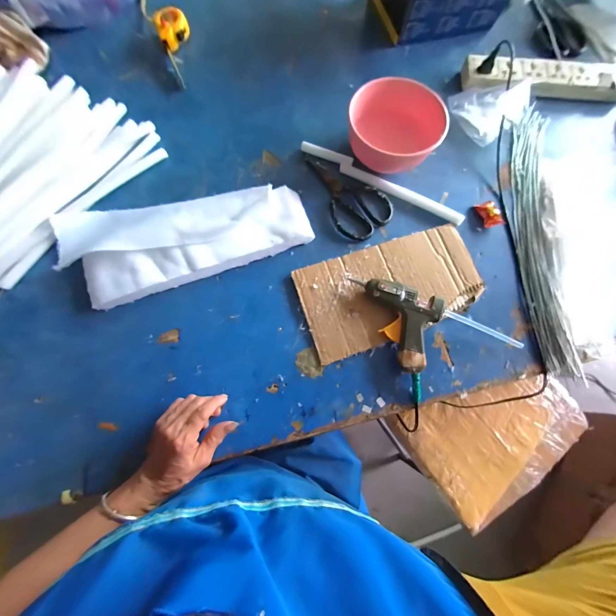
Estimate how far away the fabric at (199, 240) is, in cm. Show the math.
Edge pixels: (54, 268), (313, 231)
Real size ≈ 39.8 cm
Size in pixels = √((313 - 54)² + (268 - 231)²) = 262 px
Focal length ≈ 270 px
Depth = focal length · real size / size in pixels = 270 · 39.8 / 262 = 41.0 cm
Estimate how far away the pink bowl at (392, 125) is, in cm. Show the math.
Edge pixels: (348, 125), (449, 125)
Real size ≈ 16.2 cm
Size in pixels = 449 - 348 = 101 px
Depth = focal length · real size / size in pixels = 270 · 16.2 / 101 = 43.3 cm
